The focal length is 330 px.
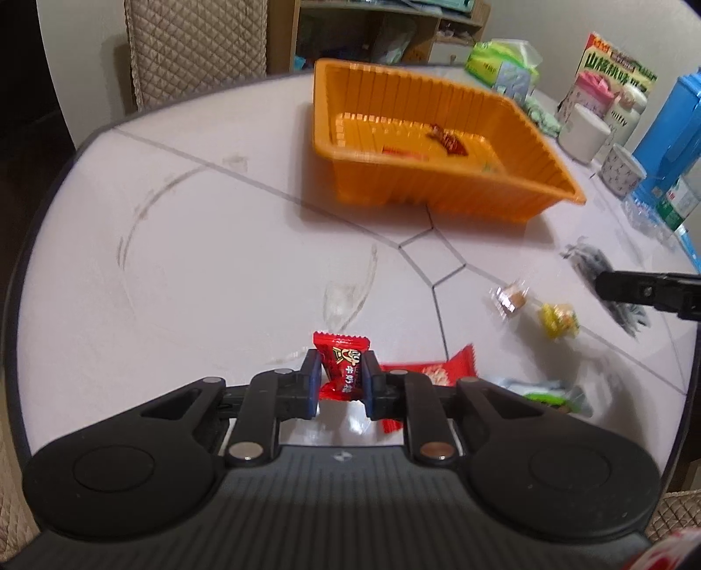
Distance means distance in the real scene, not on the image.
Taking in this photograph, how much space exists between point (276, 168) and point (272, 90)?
7.29 inches

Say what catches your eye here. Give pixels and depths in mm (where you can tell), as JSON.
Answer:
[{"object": "red packet", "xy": [432, 368]}, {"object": "clear-wrapped brown sweet", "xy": [510, 300]}, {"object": "red candy", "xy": [342, 365], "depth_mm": 143}, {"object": "yellow sweet", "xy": [558, 319], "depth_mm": 240}, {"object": "worktop", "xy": [196, 263], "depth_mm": 234}, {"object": "green-and-white packet", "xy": [547, 394]}]

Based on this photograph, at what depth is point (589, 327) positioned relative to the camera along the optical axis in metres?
0.26

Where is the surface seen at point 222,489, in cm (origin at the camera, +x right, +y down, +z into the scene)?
(-2.2, 3.9, 4.8)

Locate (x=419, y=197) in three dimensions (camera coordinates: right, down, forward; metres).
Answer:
(0.070, -0.073, 0.287)

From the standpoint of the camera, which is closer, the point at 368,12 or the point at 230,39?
the point at 230,39

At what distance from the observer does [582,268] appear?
0.576ft

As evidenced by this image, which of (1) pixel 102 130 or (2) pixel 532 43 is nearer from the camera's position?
(1) pixel 102 130

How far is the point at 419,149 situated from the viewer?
1.172 feet

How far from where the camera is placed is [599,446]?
0.157 feet

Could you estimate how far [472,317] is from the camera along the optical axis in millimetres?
244

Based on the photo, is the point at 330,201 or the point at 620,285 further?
the point at 330,201

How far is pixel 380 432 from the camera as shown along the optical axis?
7.40 inches

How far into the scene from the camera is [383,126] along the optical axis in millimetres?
374

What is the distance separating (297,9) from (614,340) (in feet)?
3.21

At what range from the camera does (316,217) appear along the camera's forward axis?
0.28 metres

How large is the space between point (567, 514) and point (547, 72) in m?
1.46

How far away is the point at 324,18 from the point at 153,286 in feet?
4.45
